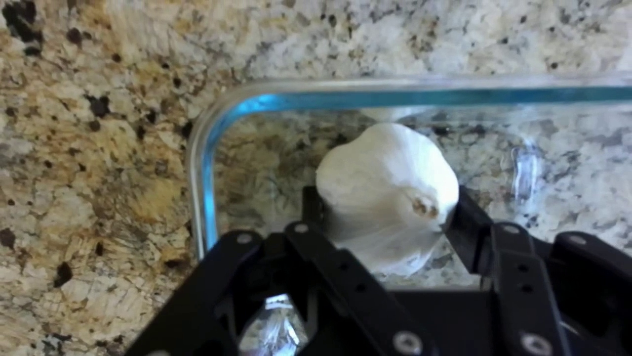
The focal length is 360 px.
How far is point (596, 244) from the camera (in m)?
0.115
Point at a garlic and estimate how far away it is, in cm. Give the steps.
Pixel: (387, 183)
Opposite edges: (321, 161), (441, 227)
Size in pixels = sqrt((441 - 321)^2 + (227 - 161)^2) = 137 px
Real size ≈ 5.6 cm
Depth = focal length * real size / size in pixels = 360 * 5.6 / 137 = 14.7 cm
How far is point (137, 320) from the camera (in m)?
0.210
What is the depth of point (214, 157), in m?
0.181
